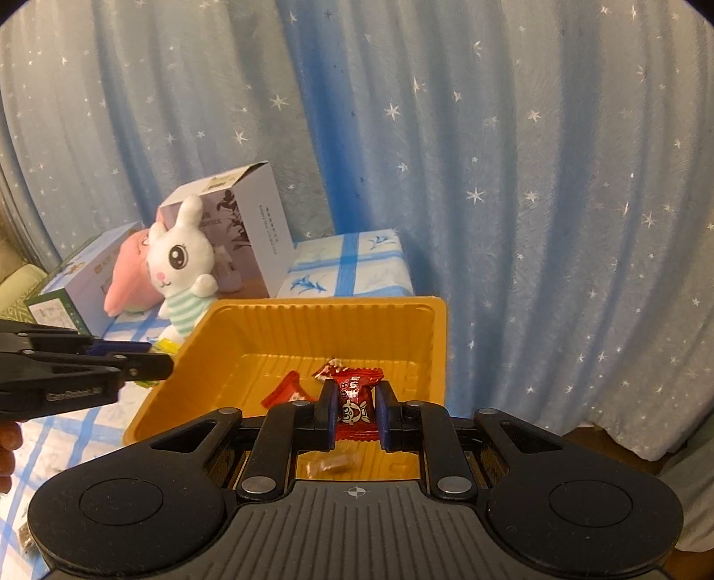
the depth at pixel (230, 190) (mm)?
Somewhere near 383 mm.
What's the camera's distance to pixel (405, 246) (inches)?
I'd say 24.8 in.
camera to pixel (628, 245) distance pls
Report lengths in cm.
About 48.3 cm.
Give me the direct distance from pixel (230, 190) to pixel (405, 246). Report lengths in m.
Close to 0.354 m.
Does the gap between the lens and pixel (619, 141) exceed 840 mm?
no
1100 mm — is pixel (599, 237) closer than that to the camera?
yes
